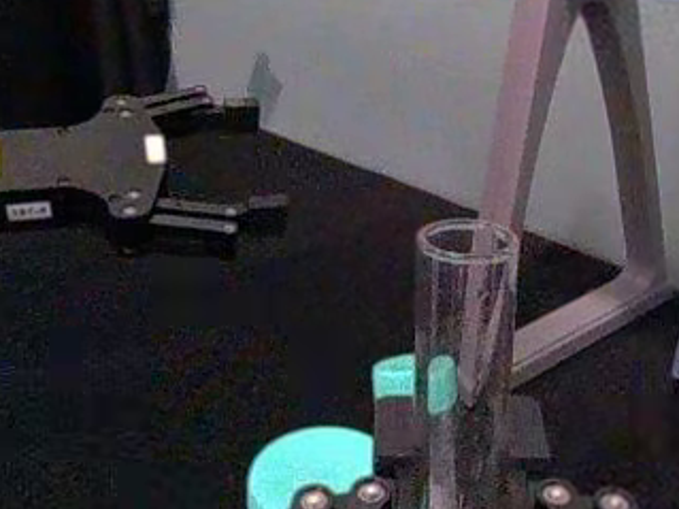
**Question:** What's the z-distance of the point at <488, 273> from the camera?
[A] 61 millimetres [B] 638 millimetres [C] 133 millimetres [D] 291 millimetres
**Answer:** C

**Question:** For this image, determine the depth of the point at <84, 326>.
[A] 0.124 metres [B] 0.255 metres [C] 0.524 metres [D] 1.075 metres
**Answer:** C

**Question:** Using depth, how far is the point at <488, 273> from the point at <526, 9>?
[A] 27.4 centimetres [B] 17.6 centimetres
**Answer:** A

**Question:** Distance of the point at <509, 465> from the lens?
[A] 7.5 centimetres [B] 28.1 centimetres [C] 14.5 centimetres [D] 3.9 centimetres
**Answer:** C

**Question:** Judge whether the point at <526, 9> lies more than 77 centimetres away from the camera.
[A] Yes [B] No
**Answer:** B

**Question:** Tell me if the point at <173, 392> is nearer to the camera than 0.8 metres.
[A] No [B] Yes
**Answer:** B

